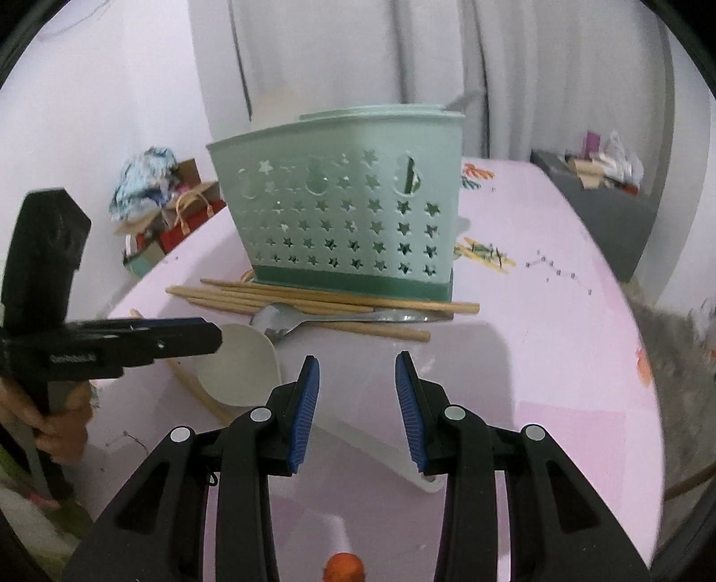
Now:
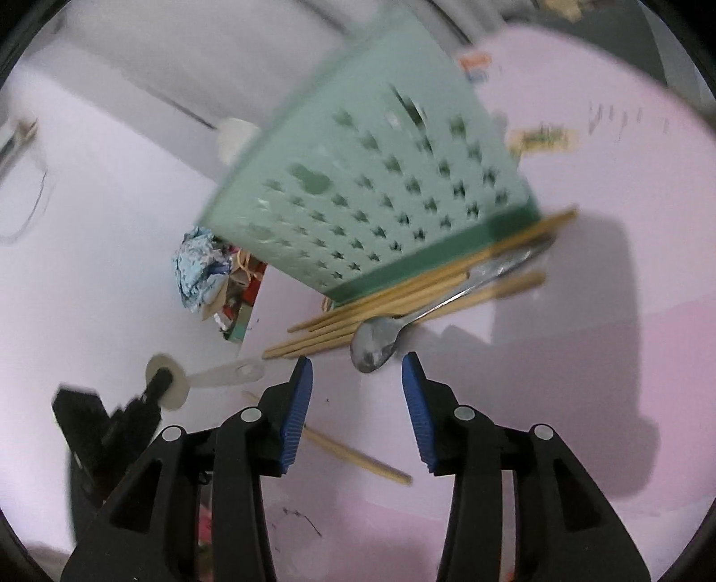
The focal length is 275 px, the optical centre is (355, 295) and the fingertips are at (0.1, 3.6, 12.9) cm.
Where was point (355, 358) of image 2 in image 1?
[254, 327]
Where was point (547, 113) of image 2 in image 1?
[501, 239]
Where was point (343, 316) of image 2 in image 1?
[258, 292]
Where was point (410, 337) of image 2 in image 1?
[305, 332]
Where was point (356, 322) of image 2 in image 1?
[266, 301]
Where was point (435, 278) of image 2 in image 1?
[347, 300]
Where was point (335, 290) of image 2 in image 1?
[263, 268]
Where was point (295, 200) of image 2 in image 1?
[292, 184]
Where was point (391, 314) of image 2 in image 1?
[299, 309]
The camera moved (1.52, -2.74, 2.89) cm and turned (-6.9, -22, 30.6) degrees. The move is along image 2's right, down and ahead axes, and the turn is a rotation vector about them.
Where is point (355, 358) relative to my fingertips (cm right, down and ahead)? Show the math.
Same point in image 1: (254, 327)
Lens distortion: small
Corrected for the turn = (254, 327) rotated by (6.9, 22, -30.6) degrees = (379, 311)
Shift in y = 311 - 358 = -47 px
Pixels from centre = 311 - 295 = 16 px
Depth = (focal length * move down - pixels from centre * move ahead) / shift = (275 * (-2.74) - 16 * 2.89) / (-47) = (-753.5 - 46.24) / (-47) = -799.74 / (-47) = 17.0 cm
Right of the camera = (x - centre x) * depth / focal length = (355 - 355) * 17.0 / 275 = 0.0 cm
Down from the camera = (y - centre y) * depth / focal length = (358 - 295) * 17.0 / 275 = 3.9 cm
Offset = (right, down, depth) - fingertips = (0.0, 3.9, 17.0) - (0.1, 3.6, 12.9) = (-0.1, 0.3, 4.1) cm
Between the fingers? no
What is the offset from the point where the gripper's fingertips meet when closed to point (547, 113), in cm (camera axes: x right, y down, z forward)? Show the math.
Same point in image 1: (501, 239)
Lens distortion: too large to triangulate
Depth by eye ~ 15.4 cm
Right of the camera ~ 16.7 cm
Down from the camera ~ -15.8 cm
Offset = (right, down, depth) - fingertips = (16.7, -15.8, 15.4) - (0.1, 3.6, 12.9) = (16.6, -19.4, 2.5) cm
Between the fingers? no
